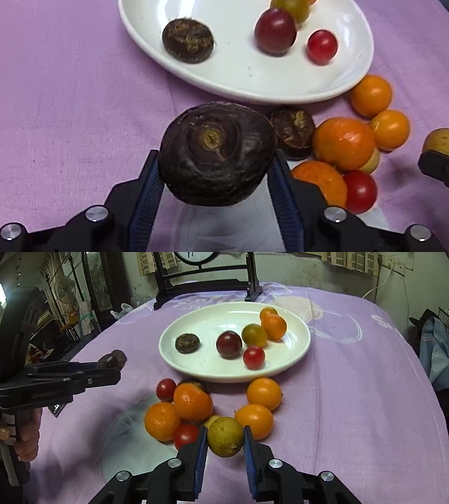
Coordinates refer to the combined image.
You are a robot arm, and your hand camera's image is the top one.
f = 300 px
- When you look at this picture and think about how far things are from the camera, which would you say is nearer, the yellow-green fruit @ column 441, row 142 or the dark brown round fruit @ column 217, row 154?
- The dark brown round fruit
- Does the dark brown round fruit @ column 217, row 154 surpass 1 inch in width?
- Yep
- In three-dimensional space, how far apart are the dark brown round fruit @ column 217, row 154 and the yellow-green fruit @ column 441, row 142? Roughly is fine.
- ~6 inches
